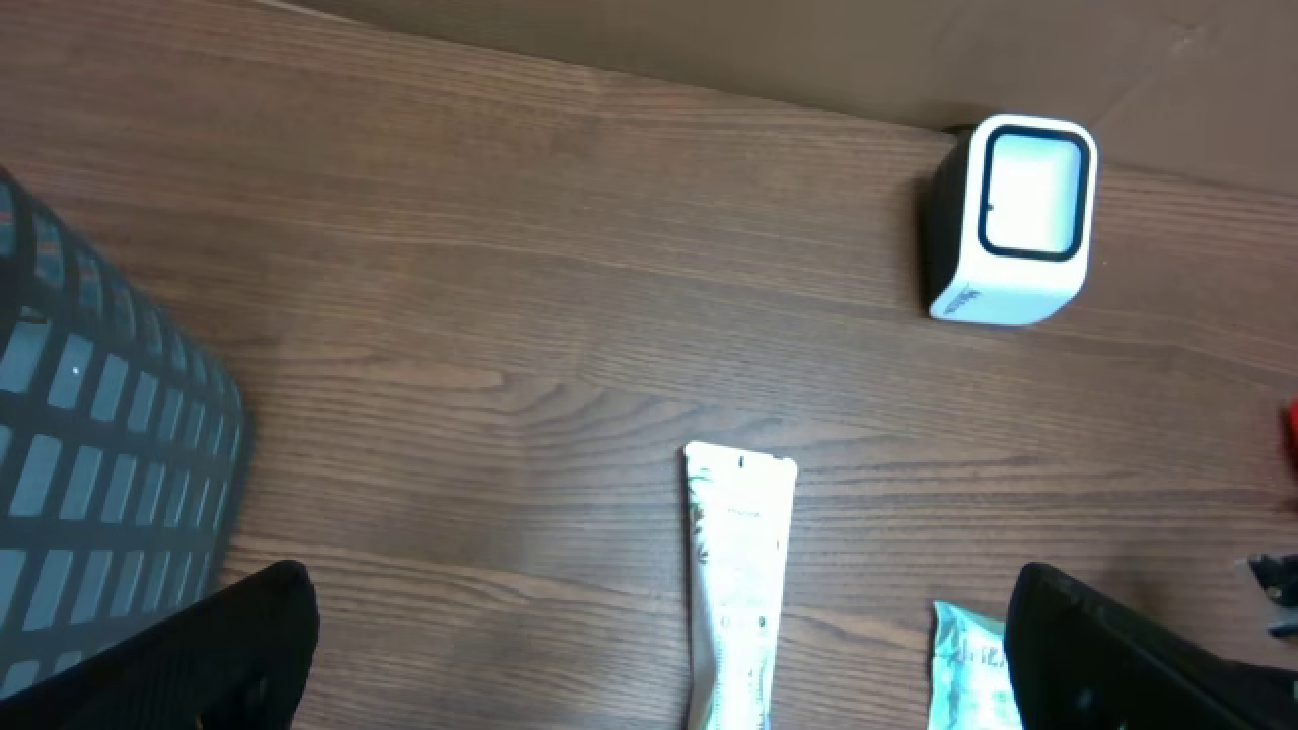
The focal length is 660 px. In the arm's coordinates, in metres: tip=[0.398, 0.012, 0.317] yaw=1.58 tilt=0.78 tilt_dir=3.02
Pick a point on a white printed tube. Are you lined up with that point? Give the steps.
White printed tube: pixel (737, 479)
Where the gripper would land, going straight down: (583, 584)
Offset right in the image ≈ 0.095 m
Offset up in the image ≈ 0.064 m
Image right, in the arm's axes = (cos(yaw), sin(yaw)) = (cos(1.58), sin(1.58)) = (-0.009, 1.000)
Image up, in the arm's axes = (-sin(yaw), cos(yaw)) = (-1.000, -0.009)
Move = offset right × image right + offset up × image up = 0.095 × (-0.009, 1.000) + 0.064 × (-1.000, -0.009) = (-0.065, 0.094) m
Target = tip + move = (0.398, 0.012) + (-0.065, 0.094) = (0.333, 0.106) m
Distance to move = √((-0.065)² + 0.094²) = 0.114 m
Lined up (within 0.02 m)? 0.114 ≥ 0.02, so no
